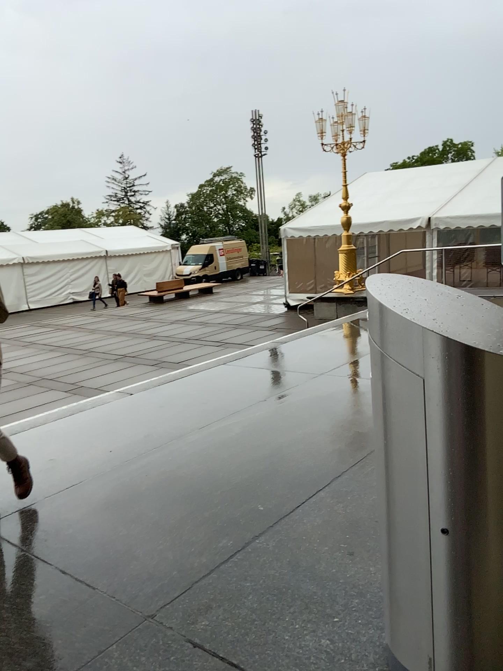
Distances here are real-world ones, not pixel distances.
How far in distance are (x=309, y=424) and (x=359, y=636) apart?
2204mm

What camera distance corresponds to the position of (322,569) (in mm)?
2393

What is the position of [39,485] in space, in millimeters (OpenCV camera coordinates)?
(-1300, 922, 3396)

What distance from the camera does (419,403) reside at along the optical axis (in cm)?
149

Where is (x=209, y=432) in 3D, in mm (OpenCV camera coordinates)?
(-317, 731, 4117)

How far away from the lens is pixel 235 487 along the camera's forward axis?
10.7 feet

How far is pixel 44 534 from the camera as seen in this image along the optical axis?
2879 millimetres

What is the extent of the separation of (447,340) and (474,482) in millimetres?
383

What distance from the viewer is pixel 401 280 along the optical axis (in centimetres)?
180

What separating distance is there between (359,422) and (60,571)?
7.66 feet

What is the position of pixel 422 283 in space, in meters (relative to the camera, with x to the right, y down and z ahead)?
(0.55, -0.16, 1.80)

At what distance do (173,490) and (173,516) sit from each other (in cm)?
31

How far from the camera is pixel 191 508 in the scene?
3.04m

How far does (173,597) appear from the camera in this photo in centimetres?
229

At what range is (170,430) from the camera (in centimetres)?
416

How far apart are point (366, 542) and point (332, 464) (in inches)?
35.7

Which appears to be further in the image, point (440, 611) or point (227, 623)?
point (227, 623)

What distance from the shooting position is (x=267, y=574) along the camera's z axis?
2393 mm

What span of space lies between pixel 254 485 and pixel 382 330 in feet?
6.45
